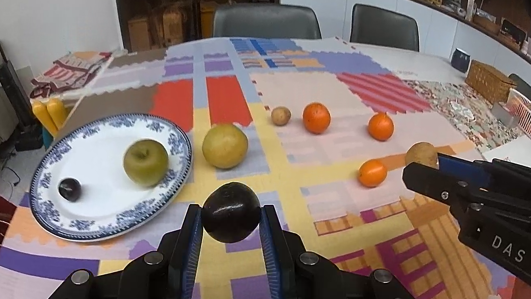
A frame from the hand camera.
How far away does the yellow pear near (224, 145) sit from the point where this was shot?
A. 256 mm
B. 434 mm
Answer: A. 256 mm
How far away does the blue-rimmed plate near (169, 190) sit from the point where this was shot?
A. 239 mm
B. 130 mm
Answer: A. 239 mm
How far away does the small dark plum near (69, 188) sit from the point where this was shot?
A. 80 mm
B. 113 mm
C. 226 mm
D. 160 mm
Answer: C. 226 mm
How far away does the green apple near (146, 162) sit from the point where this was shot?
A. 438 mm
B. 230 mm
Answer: B. 230 mm
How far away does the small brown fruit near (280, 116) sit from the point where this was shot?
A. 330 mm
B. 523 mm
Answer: A. 330 mm
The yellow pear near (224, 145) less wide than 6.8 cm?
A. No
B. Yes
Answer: B. Yes
